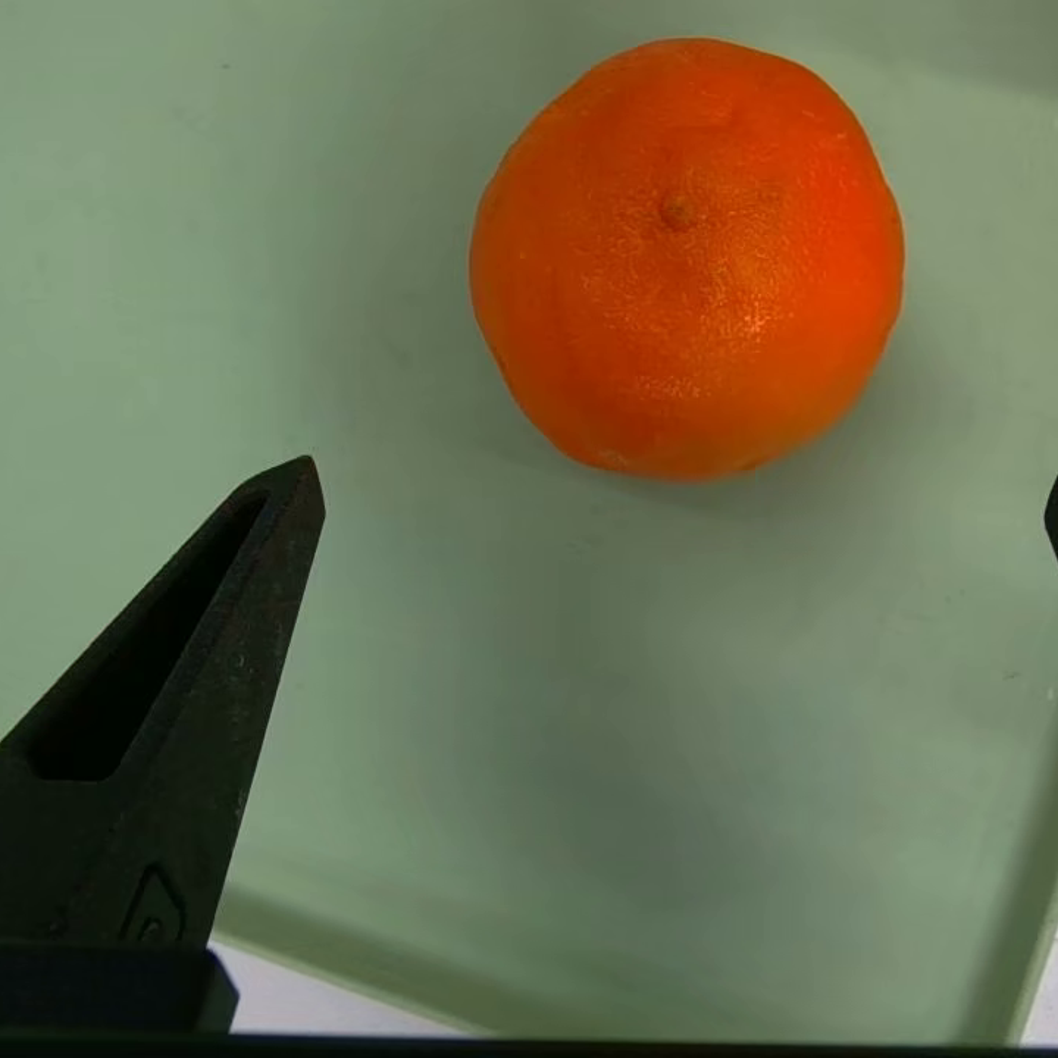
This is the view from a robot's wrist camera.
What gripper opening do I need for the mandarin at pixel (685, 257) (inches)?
2.6 inches
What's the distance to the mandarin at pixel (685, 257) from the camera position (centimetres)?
13.8 centimetres
